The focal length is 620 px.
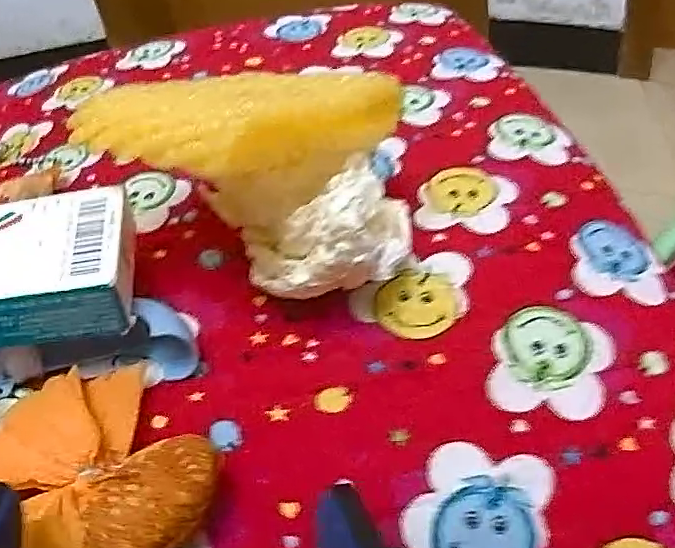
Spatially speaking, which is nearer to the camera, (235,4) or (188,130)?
(188,130)

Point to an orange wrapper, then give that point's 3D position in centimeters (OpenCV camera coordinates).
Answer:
(103, 499), at (-4.8, 4.7, 11.7)

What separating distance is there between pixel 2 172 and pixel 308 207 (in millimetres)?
185

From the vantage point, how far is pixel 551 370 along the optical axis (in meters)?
0.165

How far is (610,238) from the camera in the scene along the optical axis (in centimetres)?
20.1

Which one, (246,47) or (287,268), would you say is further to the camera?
(246,47)

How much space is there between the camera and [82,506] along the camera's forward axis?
117 mm

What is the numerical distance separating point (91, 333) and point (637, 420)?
15.4cm

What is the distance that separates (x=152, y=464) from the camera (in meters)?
0.125

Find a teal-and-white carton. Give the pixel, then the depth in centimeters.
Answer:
(0, 274), 15.4 centimeters

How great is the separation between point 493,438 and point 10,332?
0.441 ft

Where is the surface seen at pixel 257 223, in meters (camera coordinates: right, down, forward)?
(-0.023, -0.015, 0.181)

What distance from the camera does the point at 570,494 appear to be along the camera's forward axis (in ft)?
0.461

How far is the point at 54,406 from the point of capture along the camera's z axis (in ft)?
0.478

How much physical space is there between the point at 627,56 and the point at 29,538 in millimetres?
1633

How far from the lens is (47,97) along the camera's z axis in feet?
1.039

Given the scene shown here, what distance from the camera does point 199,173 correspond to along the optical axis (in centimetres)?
14.6

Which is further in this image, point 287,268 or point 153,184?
point 153,184

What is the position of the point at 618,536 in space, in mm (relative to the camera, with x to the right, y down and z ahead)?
(73, 60, 131)
